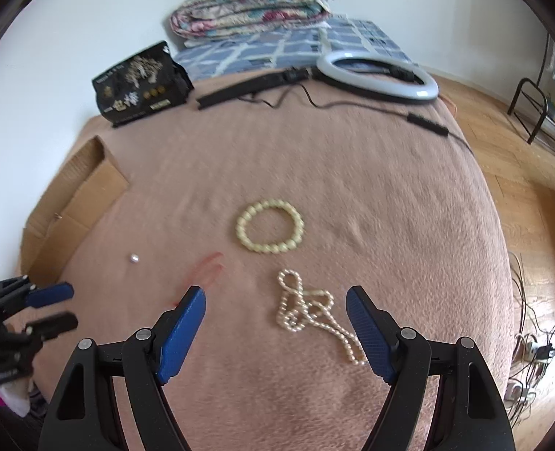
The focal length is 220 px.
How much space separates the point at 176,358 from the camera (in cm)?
7.0

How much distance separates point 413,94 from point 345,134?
168mm

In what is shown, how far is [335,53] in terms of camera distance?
0.38m

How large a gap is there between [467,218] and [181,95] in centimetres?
51.4

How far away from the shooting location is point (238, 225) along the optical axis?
8.38 inches

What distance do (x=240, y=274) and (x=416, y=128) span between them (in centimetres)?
30.2

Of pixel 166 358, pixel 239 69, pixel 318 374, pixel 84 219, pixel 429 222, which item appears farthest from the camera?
pixel 239 69

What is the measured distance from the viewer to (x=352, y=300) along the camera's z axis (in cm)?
10.5

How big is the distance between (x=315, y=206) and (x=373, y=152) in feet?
0.35

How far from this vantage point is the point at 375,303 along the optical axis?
0.530 ft

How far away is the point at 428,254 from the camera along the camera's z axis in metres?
0.17

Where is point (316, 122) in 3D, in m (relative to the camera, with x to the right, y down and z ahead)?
(0.054, -0.143, 0.283)

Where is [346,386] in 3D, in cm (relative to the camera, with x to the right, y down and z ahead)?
(5.3, 12.3, 13.3)

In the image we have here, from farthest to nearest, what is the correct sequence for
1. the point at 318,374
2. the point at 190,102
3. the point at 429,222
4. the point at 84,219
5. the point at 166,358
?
the point at 190,102
the point at 84,219
the point at 429,222
the point at 318,374
the point at 166,358

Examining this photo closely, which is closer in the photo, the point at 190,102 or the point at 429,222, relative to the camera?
the point at 429,222

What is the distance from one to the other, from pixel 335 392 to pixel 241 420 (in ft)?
0.26

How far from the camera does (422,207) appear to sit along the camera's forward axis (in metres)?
0.20

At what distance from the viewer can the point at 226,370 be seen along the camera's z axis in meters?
0.15

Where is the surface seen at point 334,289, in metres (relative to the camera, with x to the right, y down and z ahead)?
(0.047, 0.052, 0.173)

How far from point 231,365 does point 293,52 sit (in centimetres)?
69.7

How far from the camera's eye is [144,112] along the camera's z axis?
386mm

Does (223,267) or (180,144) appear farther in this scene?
(180,144)
